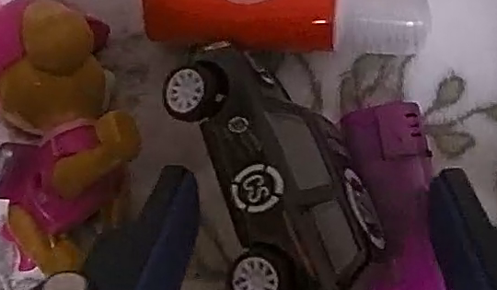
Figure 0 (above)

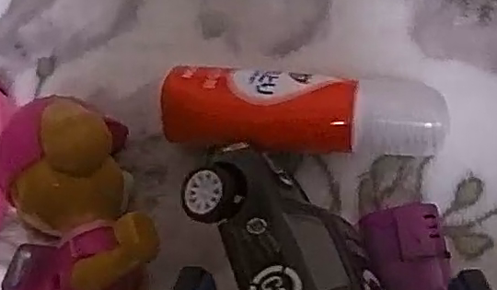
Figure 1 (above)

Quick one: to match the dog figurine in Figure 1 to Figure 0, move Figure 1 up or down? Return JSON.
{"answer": "up"}
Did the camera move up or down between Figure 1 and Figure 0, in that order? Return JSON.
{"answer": "down"}
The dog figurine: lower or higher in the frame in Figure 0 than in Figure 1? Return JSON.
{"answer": "higher"}
